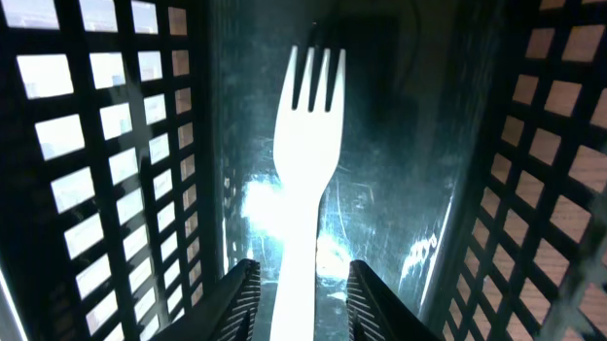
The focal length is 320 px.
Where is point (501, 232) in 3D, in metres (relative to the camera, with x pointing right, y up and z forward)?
(0.061, -0.019, 0.097)

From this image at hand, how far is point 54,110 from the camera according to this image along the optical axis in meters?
0.062

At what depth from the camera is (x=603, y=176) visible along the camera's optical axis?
0.210 ft

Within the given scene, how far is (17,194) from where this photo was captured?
2.28 inches

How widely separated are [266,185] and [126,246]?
0.199ft

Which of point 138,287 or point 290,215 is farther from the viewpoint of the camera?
point 290,215

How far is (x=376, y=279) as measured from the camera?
0.081 meters

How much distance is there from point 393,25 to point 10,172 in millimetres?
111

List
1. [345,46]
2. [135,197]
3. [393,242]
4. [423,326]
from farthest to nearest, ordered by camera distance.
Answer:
1. [393,242]
2. [345,46]
3. [135,197]
4. [423,326]

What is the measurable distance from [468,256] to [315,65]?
9.0cm

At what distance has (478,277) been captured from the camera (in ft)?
0.355

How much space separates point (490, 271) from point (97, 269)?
0.115 metres

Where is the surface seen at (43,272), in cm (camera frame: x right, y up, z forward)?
(-5.4, -2.1, 6.5)

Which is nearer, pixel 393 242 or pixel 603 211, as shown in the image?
pixel 603 211

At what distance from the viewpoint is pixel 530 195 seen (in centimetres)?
8.5

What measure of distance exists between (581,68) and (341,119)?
6.7 centimetres

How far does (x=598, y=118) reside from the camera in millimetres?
66

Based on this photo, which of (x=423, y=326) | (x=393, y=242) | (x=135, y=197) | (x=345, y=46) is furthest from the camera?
(x=393, y=242)

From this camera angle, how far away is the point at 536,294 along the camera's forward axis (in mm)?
79

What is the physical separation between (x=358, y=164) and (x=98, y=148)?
0.089m

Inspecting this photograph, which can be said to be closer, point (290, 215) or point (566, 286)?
point (566, 286)

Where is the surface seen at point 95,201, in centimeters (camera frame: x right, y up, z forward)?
(-5.0, -0.8, 7.6)

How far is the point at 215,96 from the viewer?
0.125 meters
